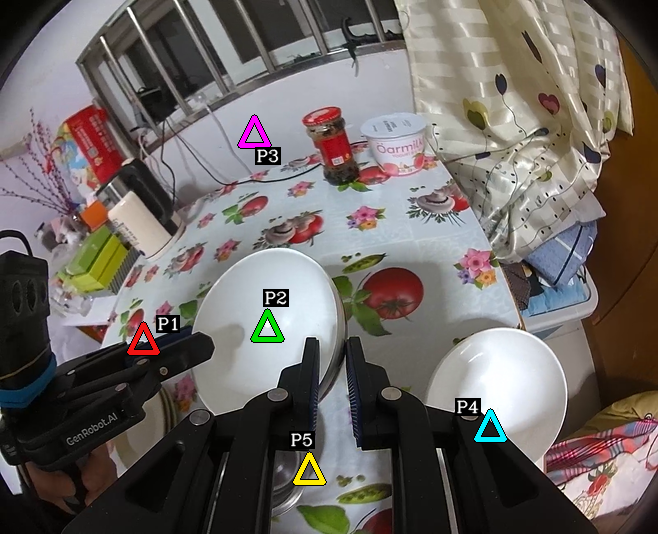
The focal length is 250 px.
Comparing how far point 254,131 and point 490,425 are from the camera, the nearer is point 490,425.
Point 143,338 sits 366 millimeters from the camera.
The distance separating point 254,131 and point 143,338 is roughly 576 millimeters.
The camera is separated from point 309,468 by 185 millimeters.
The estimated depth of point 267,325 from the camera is 177 millimeters.
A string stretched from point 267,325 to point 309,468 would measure 144 millimeters.
